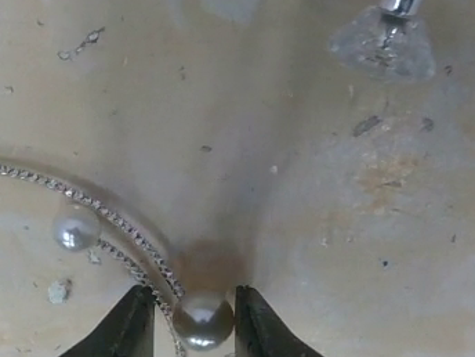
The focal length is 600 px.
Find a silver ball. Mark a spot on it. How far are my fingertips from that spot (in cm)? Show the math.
Where the fingertips would meet: at (192, 303), depth ≈ 14.9 cm
Silver ball: at (205, 316), depth ≈ 15.2 cm
Forward = object depth - fingertip depth = 15.2 - 14.9 = 0.3 cm
Right of the fingertips ≈ 0.3 cm
Down from the fingertips ≈ 0.4 cm
Total distance = sqrt(forward^2 + right^2 + down^2) = sqrt(0.3^2 + 0.3^2 + 0.4^2) = 0.6 cm
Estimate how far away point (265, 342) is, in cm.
10.4
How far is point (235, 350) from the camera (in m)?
0.150
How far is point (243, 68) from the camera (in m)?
0.125
